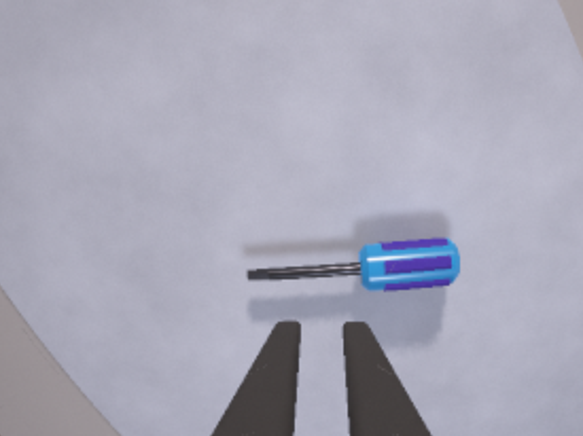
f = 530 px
Input: How much farther off is pixel x=13, y=223 than pixel x=408, y=24?
Output: Approximately 37mm
Input: How far is the screwdriver seen at x=384, y=265 from where the picture was taken?
Output: Approximately 233mm
Input: What's the straight distance from pixel x=13, y=223 over to the screwdriver seen at x=384, y=265?
Output: Approximately 190mm
